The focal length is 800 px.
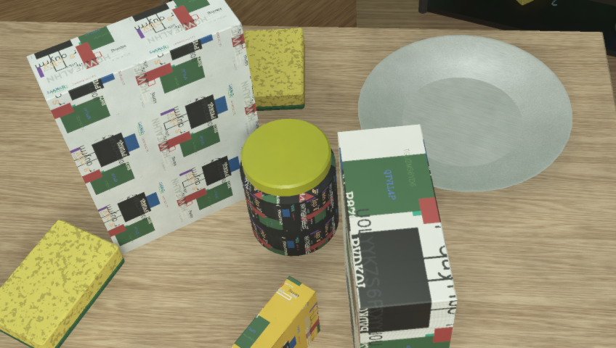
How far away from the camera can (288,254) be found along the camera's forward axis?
0.764m

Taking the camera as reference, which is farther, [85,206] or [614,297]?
[85,206]

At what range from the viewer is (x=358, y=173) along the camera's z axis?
1.822 feet

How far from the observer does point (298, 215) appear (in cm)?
71.3

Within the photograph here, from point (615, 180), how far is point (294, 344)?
368 mm

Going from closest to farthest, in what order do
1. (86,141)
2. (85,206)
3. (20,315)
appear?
(86,141), (20,315), (85,206)

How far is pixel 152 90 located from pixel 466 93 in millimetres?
378

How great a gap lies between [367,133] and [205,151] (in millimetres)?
211

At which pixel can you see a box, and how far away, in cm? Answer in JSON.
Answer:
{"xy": [394, 241], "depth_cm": 51.9}

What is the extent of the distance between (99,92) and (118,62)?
2.8 cm

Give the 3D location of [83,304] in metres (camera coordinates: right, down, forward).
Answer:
(-0.207, 0.121, 0.738)

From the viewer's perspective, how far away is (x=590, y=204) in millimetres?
786

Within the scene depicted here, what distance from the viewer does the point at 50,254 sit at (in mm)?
758

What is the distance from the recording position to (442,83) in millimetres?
893

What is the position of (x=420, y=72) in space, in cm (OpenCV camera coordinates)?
(12.5, -11.3, 89.7)

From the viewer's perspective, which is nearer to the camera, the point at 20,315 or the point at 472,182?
the point at 20,315

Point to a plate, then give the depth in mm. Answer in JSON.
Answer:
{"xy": [471, 109], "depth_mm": 867}

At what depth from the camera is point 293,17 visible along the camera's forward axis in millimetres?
1782

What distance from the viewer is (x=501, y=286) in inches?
29.02

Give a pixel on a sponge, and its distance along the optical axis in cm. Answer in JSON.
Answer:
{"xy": [277, 67], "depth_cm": 89.3}
